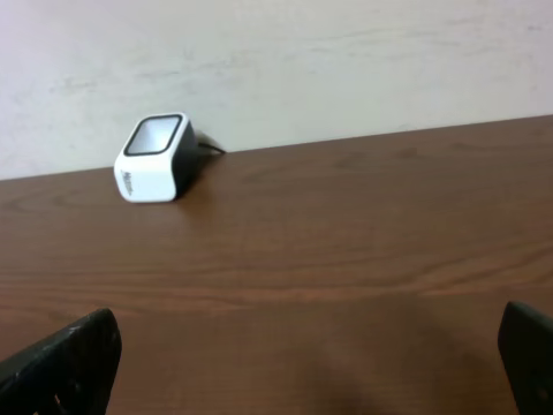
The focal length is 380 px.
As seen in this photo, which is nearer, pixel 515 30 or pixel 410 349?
pixel 410 349

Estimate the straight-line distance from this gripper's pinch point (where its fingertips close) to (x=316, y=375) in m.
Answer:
0.186

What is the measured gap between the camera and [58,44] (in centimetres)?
56.7

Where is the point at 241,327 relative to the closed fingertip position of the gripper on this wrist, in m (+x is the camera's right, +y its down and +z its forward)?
(-0.035, 0.064, 0.215)

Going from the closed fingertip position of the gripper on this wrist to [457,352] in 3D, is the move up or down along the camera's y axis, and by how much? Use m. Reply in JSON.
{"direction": "down", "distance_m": 0.066}

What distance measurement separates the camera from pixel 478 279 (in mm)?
301

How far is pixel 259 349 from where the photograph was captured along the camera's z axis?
0.945 ft

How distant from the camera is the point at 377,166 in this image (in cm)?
49.7

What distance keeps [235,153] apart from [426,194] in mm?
318

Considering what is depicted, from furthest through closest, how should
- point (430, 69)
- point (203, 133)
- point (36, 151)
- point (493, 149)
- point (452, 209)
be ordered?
point (36, 151) > point (203, 133) > point (430, 69) > point (493, 149) > point (452, 209)

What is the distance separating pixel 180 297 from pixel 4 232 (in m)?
0.334

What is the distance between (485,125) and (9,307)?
2.114ft

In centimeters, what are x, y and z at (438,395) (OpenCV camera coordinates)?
(10.3, 12.0, 22.9)

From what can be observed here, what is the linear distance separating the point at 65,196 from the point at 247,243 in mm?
352

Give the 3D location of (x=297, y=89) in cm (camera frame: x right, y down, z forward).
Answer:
(3.3, -17.7, 55.8)

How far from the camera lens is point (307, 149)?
1.919ft

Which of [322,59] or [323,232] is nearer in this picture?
[323,232]

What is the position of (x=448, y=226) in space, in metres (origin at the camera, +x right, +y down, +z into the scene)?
(0.174, 0.019, 0.365)

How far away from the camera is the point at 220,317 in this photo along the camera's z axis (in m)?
0.324

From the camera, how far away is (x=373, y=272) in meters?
0.333

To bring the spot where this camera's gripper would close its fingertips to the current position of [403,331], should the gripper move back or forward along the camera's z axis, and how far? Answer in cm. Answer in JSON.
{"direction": "forward", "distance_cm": 17.9}

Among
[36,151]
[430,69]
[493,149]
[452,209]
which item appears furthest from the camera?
[36,151]

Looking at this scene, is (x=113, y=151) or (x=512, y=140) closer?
(x=512, y=140)

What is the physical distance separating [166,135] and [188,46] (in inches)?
5.39

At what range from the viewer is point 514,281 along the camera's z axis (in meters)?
0.291

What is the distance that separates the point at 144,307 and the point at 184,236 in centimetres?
10.6

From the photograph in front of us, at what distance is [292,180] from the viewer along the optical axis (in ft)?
1.659
